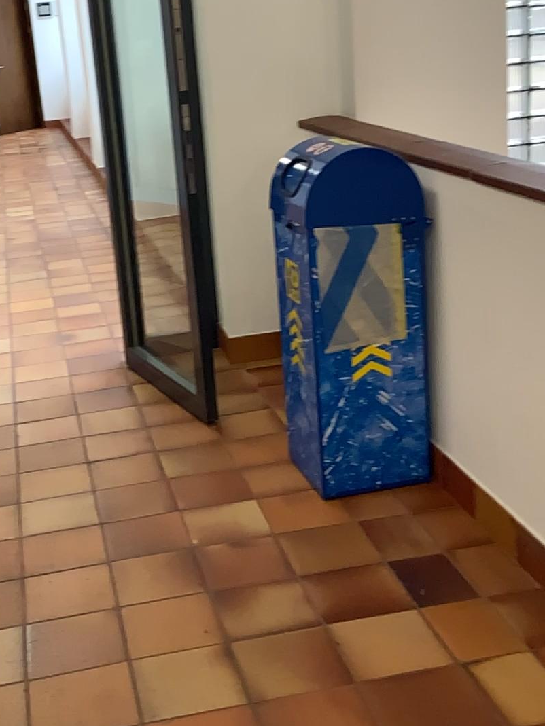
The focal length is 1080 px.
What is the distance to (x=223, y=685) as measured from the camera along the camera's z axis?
8.39 feet

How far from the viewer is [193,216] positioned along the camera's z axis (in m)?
3.97

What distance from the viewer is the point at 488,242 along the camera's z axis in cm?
305

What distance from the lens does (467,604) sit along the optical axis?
111 inches

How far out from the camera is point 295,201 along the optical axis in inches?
129

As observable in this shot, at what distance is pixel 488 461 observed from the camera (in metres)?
3.25

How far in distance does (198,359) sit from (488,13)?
1857mm

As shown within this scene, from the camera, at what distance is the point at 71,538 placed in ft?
10.8

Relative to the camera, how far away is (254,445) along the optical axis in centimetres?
388

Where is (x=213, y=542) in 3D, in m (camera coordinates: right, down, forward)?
(-0.17, 0.53, 3.22)

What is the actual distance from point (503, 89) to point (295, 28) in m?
0.90

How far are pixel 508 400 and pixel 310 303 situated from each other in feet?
2.24

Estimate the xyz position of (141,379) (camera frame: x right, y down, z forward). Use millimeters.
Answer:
(-549, 71, 4548)

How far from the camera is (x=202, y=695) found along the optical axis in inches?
99.2

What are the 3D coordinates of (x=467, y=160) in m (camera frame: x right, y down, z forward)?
(0.55, -0.57, 3.07)
